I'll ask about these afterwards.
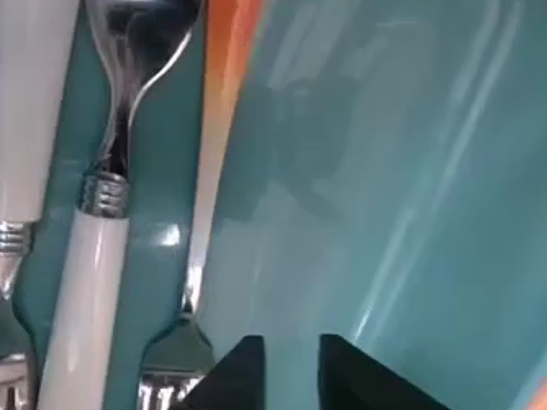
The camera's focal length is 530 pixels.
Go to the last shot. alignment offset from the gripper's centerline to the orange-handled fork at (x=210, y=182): left: 2.0 cm; up: 3.0 cm
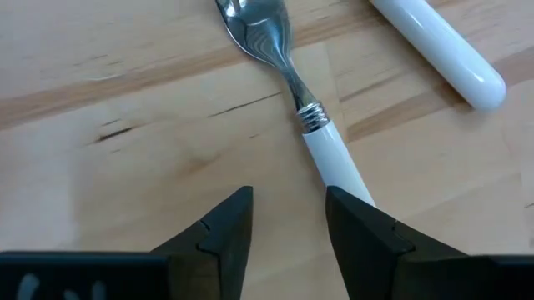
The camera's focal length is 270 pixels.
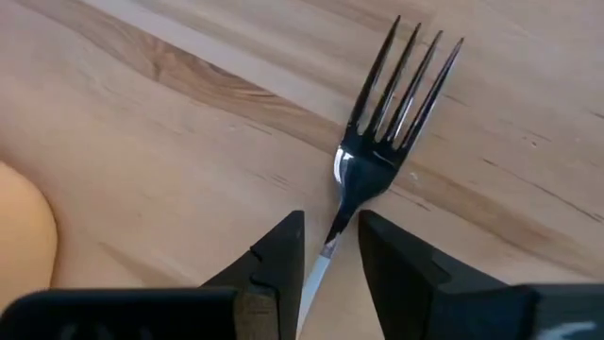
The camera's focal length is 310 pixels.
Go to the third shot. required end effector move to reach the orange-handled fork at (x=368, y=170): right: 0.9 cm; up: 2.1 cm; back: 0.5 cm
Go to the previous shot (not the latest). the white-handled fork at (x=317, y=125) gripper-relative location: right: 0.8 cm; up: 3.0 cm; forward: 0.2 cm
